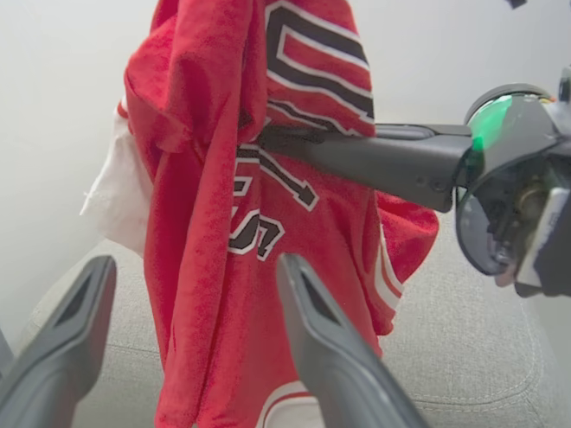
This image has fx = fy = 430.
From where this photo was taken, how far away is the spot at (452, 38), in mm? 1207 mm
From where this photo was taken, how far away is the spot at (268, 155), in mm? 182 mm
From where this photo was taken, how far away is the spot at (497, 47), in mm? 1200 mm
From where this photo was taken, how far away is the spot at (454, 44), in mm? 1214 mm
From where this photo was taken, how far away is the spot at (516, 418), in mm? 323 mm
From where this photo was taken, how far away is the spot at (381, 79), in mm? 1275 mm
